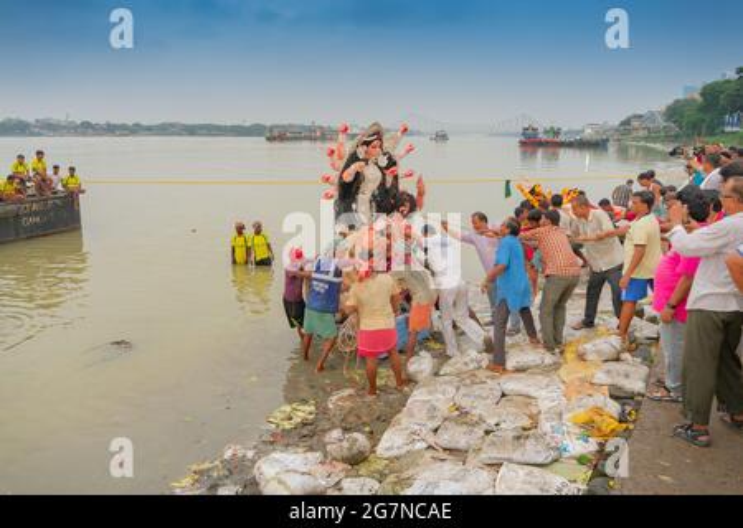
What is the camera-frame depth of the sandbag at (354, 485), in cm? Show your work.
Edges: (336, 486), (379, 486)
Real size across the view ≈ 30.7 cm
Size in the image = 379 - 336 = 43 px
Focal length ≈ 630 px
Depth = focal length * real size / size in the image = 630 * 30.7 / 43 = 449.8 cm
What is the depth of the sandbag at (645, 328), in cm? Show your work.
Edges: (629, 330), (658, 330)
Real size across the view ≈ 32.4 cm
Size in the image = 658 - 629 = 29 px
Depth = focal length * real size / size in the image = 630 * 32.4 / 29 = 703.9 cm
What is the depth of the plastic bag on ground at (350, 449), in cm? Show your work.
Edges: (324, 446), (371, 446)
Real size across the view ≈ 37.9 cm
Size in the image = 371 - 324 = 47 px
Depth = focal length * real size / size in the image = 630 * 37.9 / 47 = 508.0 cm
